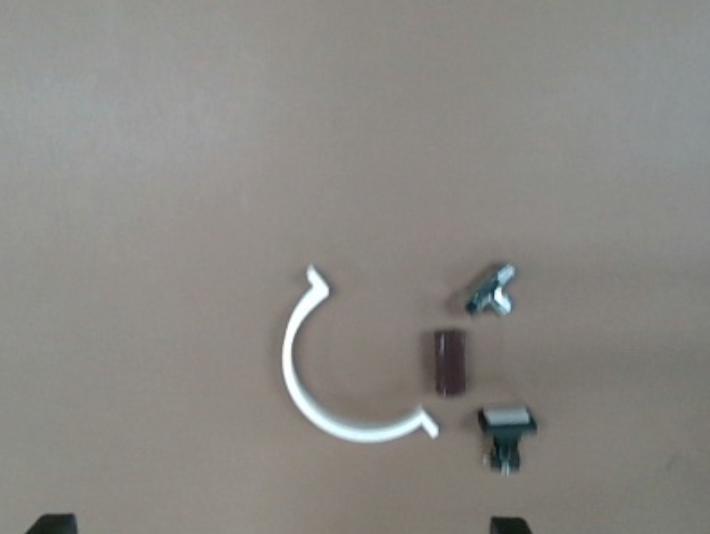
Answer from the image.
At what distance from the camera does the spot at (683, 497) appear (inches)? Around 27.9 inches
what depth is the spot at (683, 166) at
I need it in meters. Around 0.665 meters
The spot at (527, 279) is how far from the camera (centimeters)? Around 67.4 centimeters
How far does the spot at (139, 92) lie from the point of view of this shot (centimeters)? Around 63.8 centimeters
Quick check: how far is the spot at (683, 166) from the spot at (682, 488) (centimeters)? Around 32.2 centimeters
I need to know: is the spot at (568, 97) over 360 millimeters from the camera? Yes
